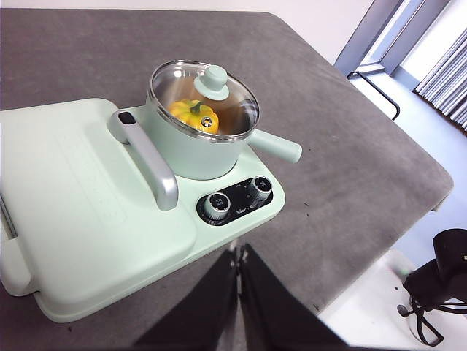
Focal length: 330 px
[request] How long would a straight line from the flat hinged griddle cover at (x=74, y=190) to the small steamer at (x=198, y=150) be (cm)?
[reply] About 15 centimeters.
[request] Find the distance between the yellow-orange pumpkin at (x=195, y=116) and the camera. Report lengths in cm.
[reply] About 42 centimeters.
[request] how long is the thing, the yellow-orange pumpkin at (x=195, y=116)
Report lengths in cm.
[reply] About 7 centimeters.
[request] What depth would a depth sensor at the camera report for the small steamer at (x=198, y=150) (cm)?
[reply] About 43 centimeters.
